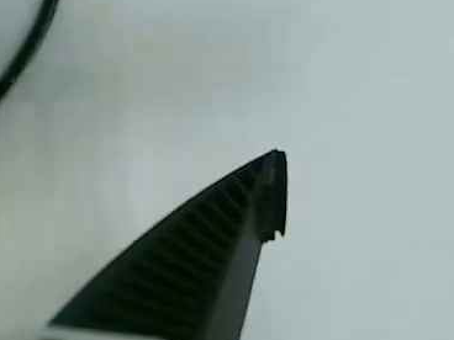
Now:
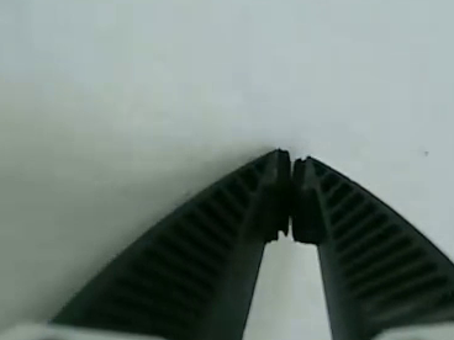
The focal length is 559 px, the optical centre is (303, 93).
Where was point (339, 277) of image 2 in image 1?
on the gripper
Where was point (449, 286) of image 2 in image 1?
on the gripper
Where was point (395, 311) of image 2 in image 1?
on the gripper
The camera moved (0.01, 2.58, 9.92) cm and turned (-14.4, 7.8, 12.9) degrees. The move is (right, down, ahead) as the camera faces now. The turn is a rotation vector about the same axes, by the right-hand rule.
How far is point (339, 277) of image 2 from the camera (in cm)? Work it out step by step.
Match in image 1: it moves with the camera, so can't triangulate
Depth by eye ≈ 9.4 cm
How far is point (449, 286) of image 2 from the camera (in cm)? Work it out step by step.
Match in image 1: it moves with the camera, so can't triangulate
Depth by eye ≈ 9.0 cm
